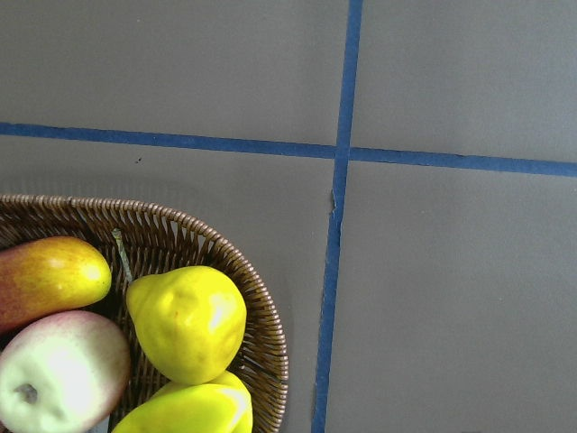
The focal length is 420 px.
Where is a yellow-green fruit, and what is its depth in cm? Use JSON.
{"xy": [187, 311], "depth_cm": 24.7}
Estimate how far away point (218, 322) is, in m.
0.252
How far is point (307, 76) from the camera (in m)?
0.322
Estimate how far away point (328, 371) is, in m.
0.319
